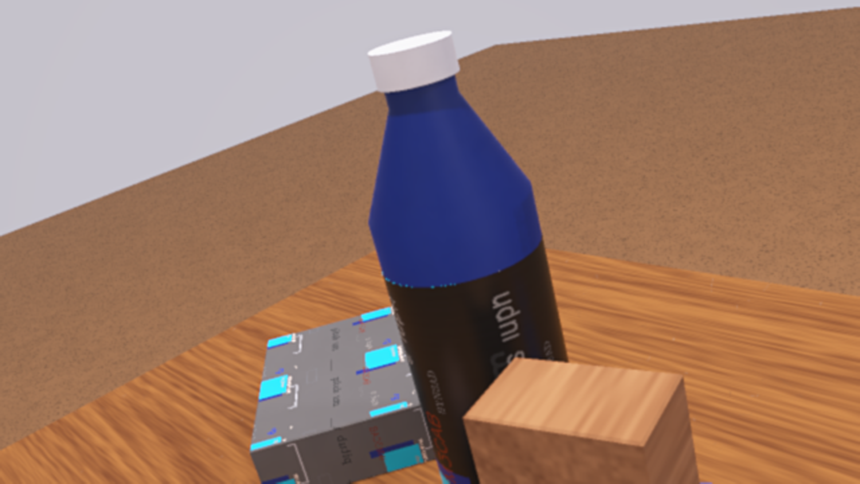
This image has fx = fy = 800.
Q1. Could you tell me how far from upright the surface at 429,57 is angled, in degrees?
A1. 0°.

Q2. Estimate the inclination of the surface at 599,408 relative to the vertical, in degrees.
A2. 90°.

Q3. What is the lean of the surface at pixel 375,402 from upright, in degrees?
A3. 90°.

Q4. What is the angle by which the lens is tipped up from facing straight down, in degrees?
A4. 70°.

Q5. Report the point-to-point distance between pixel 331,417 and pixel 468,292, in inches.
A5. 5 in.

